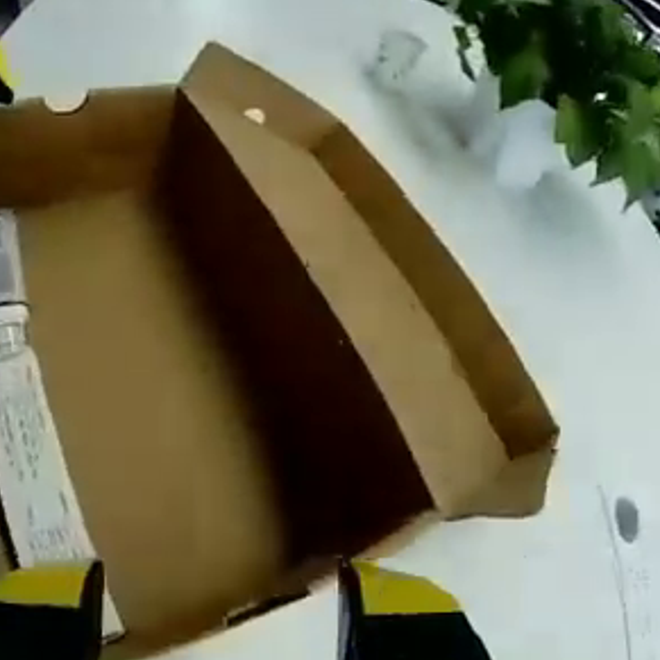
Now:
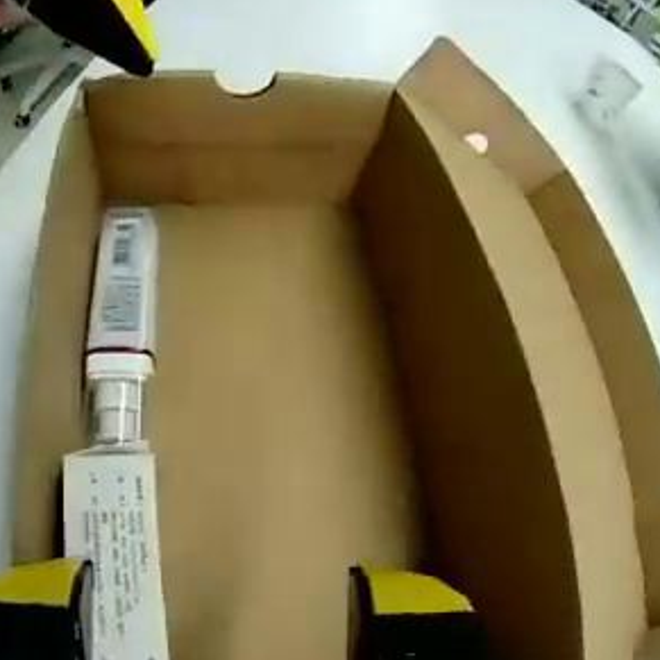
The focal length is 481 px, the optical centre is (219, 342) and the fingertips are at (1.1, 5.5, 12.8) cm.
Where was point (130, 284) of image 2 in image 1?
[3, 259]
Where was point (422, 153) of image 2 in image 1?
[205, 133]
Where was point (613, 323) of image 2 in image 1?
[401, 232]
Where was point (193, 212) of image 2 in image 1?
[40, 207]
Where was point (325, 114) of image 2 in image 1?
[127, 116]
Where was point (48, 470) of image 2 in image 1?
out of view
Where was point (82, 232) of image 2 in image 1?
out of view
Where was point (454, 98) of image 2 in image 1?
[230, 86]
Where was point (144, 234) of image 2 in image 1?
[7, 226]
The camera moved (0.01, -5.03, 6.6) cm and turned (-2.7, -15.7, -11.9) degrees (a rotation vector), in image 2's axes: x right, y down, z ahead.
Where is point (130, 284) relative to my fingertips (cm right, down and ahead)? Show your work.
Match in image 1: (3, 259)
Lens distortion: too large to triangulate
Estimated depth ≈ 20.2 cm
Right of the camera = (x − centre x) × depth / focal length = (130 − 219) × 20.2 / 481 = -3.7 cm
Down from the camera = (y − centre y) × depth / focal length = (284 − 342) × 20.2 / 481 = -2.4 cm
Offset = (right, down, depth) − fingertips = (-3.7, -2.4, 20.2) − (1.1, 5.5, 12.8) = (-4.8, -7.9, 7.4) cm
Would closing now pinch that exact spot? no
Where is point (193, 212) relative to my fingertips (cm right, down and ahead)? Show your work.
Match in image 1: (40, 207)
Lens distortion: too large to triangulate
Estimated depth ≈ 26.0 cm
Right of the camera ≈ -1.4 cm
Down from the camera ≈ -7.3 cm
Offset = (right, down, depth) − fingertips = (-1.4, -7.3, 26.0) − (1.1, 5.5, 12.8) = (-2.5, -12.8, 13.2) cm
Would closing now pinch that exact spot? no
